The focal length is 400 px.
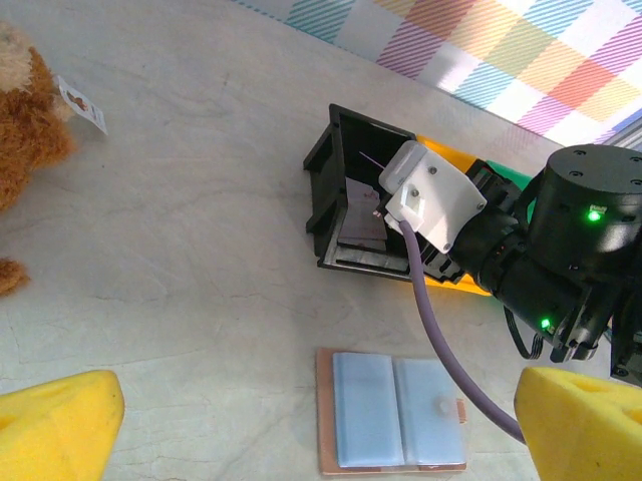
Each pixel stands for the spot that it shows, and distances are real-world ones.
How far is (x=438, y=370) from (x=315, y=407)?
0.141m

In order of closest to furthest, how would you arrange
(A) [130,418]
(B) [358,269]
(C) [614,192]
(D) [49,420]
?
(D) [49,420]
(C) [614,192]
(A) [130,418]
(B) [358,269]

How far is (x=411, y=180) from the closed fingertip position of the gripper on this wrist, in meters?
0.214

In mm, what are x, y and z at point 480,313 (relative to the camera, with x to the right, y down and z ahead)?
(212, 91, 501)

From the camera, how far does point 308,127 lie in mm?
525

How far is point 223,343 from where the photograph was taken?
33.7 centimetres

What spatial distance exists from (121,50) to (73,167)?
17.8 centimetres

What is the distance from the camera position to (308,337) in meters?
0.377

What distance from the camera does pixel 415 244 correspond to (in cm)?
27.3

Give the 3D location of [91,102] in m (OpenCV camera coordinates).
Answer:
(-0.226, -0.141, 0.394)

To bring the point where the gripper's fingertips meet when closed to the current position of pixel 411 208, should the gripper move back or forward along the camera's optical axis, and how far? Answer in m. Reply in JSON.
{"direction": "forward", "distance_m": 0.190}

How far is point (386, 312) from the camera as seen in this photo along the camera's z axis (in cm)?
43.4

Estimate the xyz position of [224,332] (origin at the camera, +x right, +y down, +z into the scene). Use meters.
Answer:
(-0.079, 0.079, 0.343)

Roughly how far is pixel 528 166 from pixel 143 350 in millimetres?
752

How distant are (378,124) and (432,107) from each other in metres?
0.297

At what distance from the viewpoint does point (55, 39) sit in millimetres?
412

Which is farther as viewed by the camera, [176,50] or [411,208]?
[176,50]

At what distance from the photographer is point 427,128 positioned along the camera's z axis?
66.3 cm

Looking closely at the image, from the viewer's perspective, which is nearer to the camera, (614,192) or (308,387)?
(614,192)

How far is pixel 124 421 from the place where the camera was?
279 millimetres

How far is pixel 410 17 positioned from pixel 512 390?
0.579 m

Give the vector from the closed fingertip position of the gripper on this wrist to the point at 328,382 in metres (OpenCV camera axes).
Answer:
(0.011, 0.093, 0.265)

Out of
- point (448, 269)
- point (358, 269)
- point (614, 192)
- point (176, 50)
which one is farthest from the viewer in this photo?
point (176, 50)

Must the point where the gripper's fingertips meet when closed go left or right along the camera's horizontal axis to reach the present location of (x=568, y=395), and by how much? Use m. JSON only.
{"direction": "right", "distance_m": 0.048}

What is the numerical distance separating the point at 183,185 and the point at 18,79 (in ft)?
0.496

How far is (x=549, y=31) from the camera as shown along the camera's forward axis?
67.1cm
